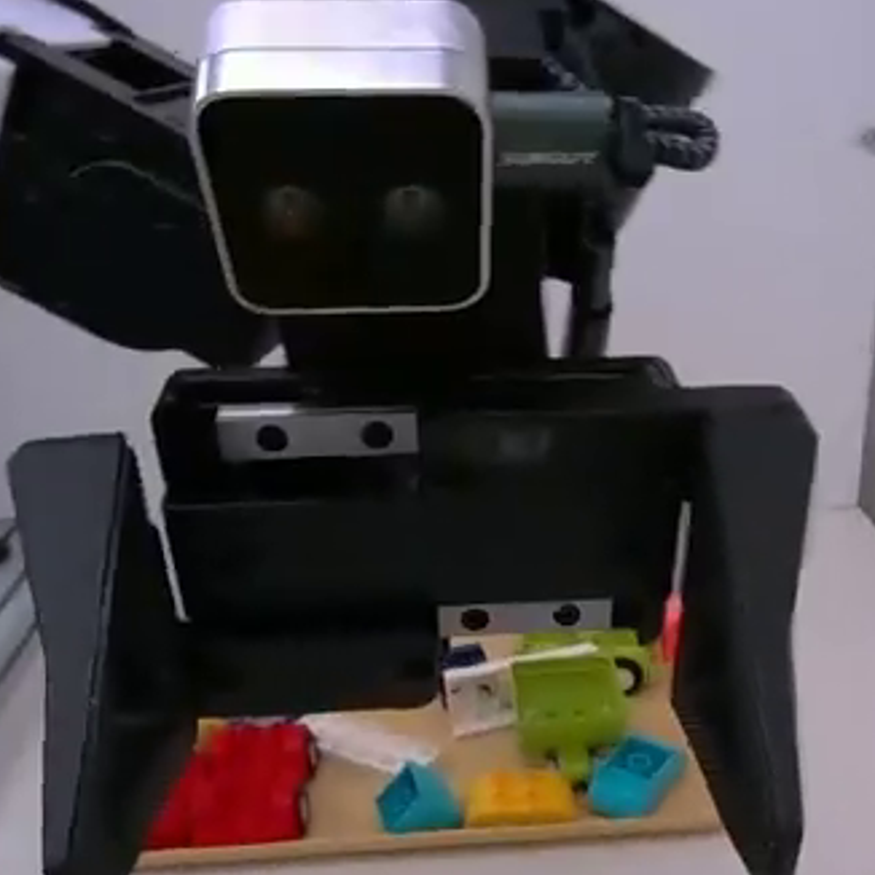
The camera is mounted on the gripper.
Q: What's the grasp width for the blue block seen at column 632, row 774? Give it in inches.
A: 1.5 inches
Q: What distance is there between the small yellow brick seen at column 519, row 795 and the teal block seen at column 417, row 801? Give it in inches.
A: 2.2 inches
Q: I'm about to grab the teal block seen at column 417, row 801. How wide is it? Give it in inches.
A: 1.7 inches
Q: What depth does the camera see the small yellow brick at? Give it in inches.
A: 22.4 inches
